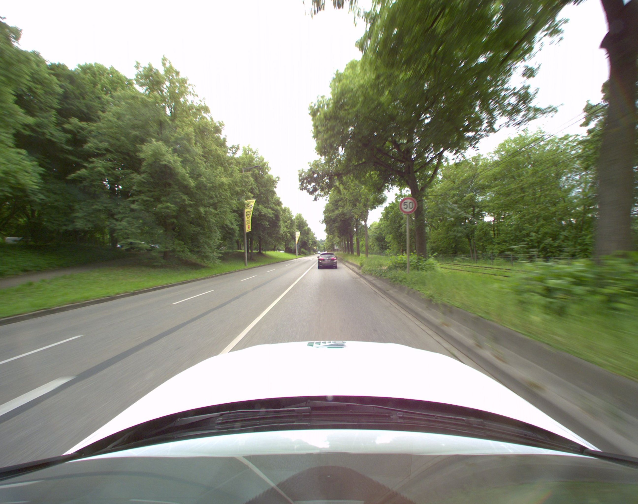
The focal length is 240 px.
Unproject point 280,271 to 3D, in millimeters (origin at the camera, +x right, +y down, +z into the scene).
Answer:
(-3494, 1634, 19279)

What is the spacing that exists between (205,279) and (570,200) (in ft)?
85.9

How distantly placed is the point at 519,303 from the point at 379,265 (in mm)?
9435

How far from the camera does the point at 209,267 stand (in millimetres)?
22729

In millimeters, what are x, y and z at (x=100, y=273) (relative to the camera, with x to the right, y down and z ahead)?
(-12460, 1231, 13313)

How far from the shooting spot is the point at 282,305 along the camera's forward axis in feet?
22.5

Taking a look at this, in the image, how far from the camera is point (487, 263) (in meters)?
24.0

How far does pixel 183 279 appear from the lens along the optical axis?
13749 millimetres

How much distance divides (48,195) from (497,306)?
2366 centimetres

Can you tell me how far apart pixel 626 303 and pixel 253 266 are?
26.5 meters

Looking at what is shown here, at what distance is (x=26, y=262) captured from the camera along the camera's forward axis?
44.8 feet

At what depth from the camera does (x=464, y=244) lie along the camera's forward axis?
3385 cm

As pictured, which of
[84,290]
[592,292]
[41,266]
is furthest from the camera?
[41,266]

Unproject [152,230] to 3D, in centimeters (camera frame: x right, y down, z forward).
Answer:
(-1166, -132, 1631)

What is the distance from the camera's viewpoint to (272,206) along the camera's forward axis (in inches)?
1394

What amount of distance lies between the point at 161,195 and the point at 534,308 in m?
19.4

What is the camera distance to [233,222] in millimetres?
29629

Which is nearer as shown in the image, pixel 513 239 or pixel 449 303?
pixel 449 303

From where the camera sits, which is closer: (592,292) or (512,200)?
(592,292)

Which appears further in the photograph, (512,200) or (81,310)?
(512,200)

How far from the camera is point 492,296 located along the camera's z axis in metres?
4.35

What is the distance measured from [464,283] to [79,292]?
12914 millimetres

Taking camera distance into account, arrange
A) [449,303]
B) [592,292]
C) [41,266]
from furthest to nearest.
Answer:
1. [41,266]
2. [449,303]
3. [592,292]
